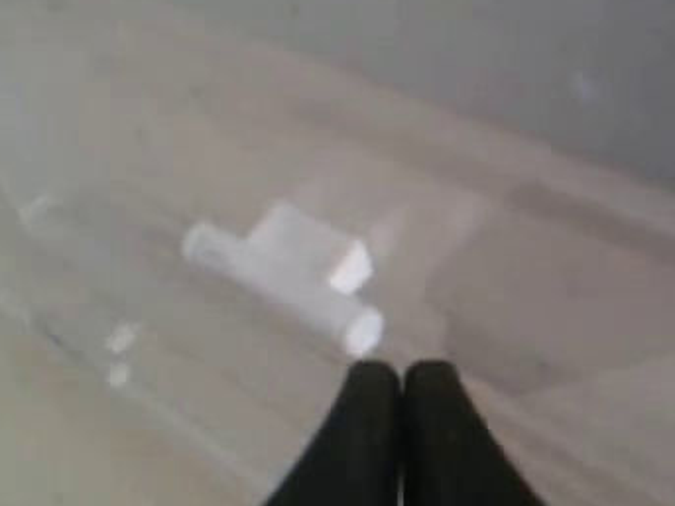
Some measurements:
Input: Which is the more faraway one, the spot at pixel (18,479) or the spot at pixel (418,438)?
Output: The spot at pixel (18,479)
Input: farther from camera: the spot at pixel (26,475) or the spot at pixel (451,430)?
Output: The spot at pixel (26,475)
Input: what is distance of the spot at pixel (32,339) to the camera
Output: 38.6 centimetres
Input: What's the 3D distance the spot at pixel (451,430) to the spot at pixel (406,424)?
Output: 0.5 centimetres
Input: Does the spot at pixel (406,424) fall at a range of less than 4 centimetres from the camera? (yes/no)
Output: No
